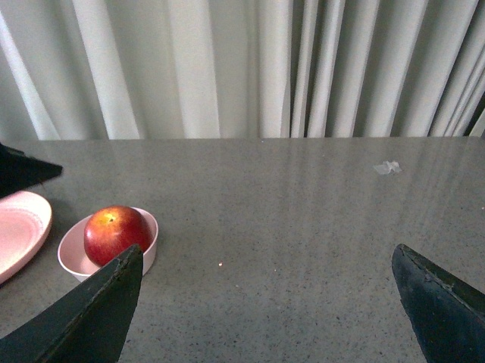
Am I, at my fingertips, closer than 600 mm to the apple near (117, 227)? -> yep
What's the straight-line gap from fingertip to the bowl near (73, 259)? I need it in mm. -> 347 mm
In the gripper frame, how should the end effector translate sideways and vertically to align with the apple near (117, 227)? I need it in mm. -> left 152 mm; down 144 mm
